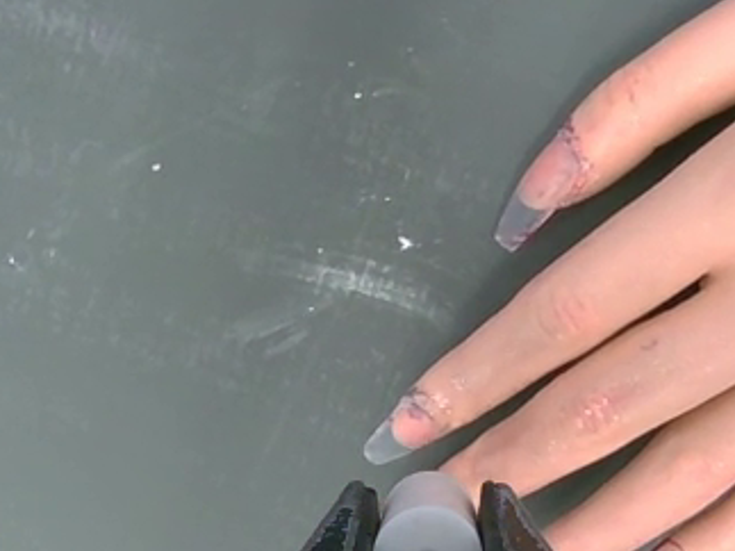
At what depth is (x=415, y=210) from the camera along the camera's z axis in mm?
189

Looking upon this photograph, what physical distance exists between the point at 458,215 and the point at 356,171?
0.023 m

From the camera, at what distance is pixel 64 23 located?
7.80 inches

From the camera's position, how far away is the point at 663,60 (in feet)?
0.529

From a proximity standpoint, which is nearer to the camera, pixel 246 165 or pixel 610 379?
pixel 610 379

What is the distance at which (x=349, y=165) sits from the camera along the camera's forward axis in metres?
0.191

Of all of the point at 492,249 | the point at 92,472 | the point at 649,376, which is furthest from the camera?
the point at 92,472

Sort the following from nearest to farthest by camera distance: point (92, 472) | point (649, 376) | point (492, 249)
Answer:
1. point (649, 376)
2. point (492, 249)
3. point (92, 472)

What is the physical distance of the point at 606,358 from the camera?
0.160m

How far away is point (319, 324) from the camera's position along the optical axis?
0.640 feet

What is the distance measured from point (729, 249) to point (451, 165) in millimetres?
62

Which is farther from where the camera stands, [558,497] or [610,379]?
[558,497]

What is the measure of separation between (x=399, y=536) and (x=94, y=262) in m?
0.113

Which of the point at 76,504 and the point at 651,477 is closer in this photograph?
the point at 651,477

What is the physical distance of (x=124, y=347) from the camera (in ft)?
0.666

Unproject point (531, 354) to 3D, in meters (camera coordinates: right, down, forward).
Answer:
(0.031, 0.015, 0.165)

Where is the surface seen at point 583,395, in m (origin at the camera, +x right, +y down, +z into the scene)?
(0.040, 0.022, 0.160)

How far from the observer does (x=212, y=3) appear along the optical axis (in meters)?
0.193

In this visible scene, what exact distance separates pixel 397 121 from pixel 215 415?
0.248 ft

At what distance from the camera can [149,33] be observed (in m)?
0.195

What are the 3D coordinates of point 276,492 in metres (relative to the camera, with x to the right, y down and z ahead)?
(-0.020, 0.049, 0.200)

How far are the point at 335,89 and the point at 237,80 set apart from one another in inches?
0.81

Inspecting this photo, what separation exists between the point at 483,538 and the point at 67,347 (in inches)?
4.65
